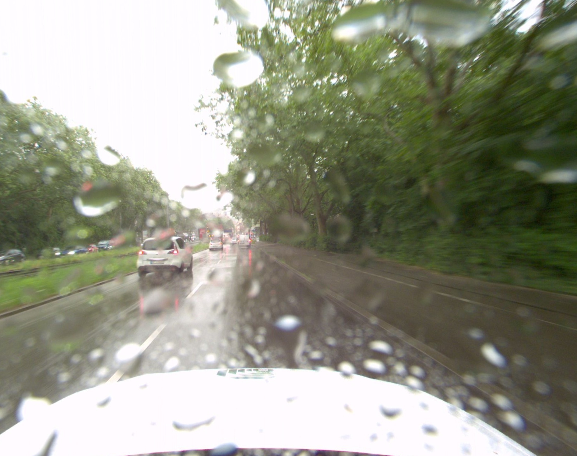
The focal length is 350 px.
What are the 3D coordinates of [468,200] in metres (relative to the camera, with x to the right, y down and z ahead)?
(5.11, -0.76, 11.06)

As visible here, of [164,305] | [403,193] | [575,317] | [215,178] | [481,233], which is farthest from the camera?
[215,178]

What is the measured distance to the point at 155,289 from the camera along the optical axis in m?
12.6

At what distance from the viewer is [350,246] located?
32.1 m

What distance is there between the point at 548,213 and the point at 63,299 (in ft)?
39.9

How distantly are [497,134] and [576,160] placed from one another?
328 centimetres

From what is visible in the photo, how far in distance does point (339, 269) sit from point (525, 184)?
25.2 ft

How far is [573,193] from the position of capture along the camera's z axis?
7.38 m

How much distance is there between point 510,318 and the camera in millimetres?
5887

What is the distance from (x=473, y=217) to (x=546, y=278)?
10.7 feet

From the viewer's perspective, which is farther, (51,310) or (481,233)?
(481,233)

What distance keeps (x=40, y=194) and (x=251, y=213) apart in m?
37.3

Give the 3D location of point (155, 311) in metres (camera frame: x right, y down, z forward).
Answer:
(-5.08, 3.12, 12.48)

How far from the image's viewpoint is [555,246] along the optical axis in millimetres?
8199

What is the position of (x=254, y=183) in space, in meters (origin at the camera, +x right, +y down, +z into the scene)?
(-3.98, -4.72, 37.34)

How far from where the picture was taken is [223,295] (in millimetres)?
9310

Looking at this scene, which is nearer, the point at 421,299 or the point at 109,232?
the point at 421,299

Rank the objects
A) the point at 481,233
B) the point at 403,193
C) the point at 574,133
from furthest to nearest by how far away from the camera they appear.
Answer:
the point at 403,193 > the point at 481,233 > the point at 574,133

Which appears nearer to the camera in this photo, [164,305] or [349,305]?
[349,305]

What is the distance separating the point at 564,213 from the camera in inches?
332

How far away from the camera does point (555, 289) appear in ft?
25.8

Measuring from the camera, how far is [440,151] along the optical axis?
12655 mm

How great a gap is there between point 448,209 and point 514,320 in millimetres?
6103
